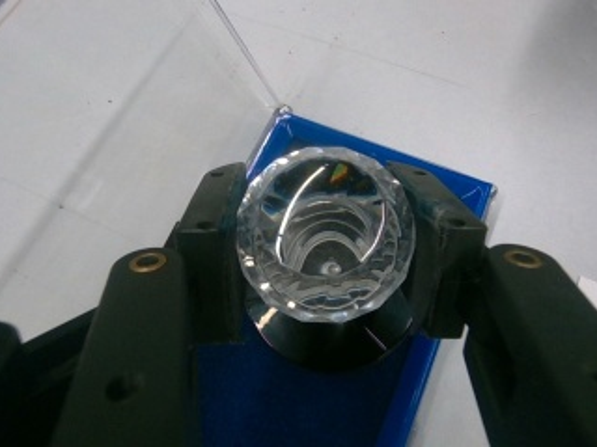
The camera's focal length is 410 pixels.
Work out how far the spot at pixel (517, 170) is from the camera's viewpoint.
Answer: The camera is 160 mm from the spot at pixel (517, 170).
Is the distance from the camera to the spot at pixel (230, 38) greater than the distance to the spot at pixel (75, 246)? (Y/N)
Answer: Y
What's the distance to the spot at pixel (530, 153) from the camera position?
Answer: 163 mm or so.
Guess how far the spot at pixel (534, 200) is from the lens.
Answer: I'd estimate 156 mm.
